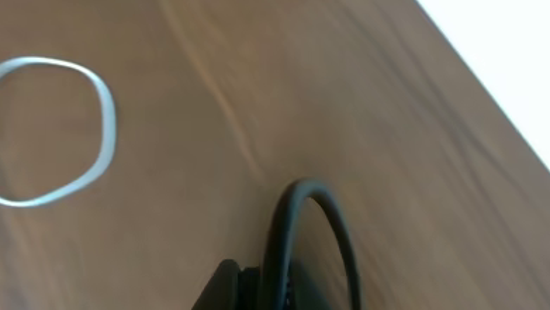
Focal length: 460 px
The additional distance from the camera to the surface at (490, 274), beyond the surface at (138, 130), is 78 mm.
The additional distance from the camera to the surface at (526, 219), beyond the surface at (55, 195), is 178 mm.
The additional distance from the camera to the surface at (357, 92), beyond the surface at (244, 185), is 101 mm.
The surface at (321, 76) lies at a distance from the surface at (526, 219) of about 266 mm.
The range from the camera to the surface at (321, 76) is 471 mm.
